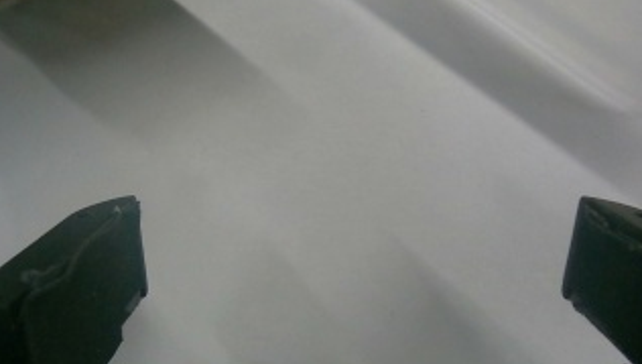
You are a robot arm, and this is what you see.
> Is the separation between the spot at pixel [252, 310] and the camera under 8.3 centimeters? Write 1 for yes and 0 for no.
0
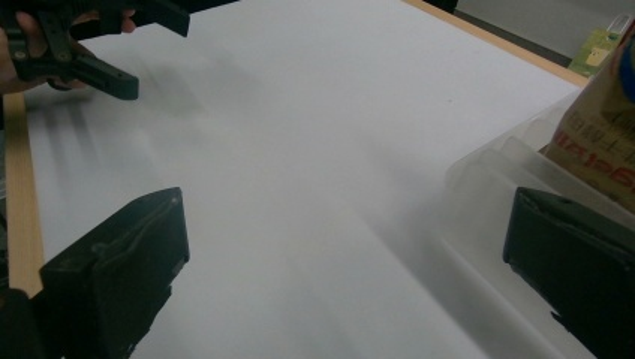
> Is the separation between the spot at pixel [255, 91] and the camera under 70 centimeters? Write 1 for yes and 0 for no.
1
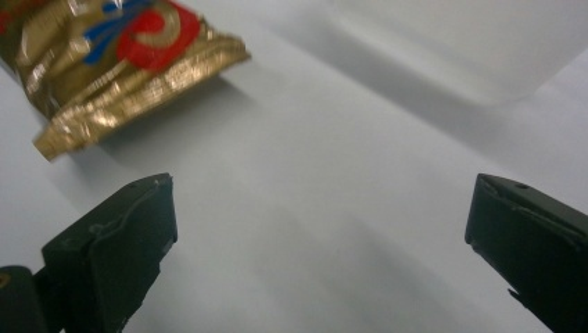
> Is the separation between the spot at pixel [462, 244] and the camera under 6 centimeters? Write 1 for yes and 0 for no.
0
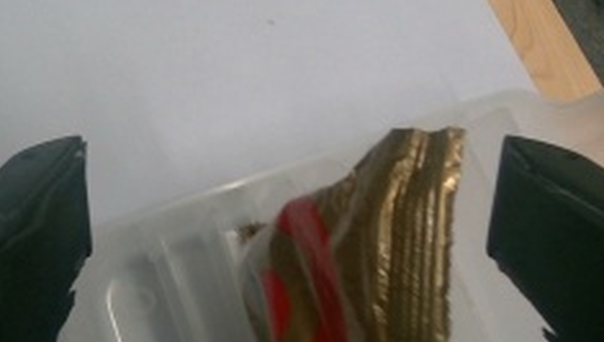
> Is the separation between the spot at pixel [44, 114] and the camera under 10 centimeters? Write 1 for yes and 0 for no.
0
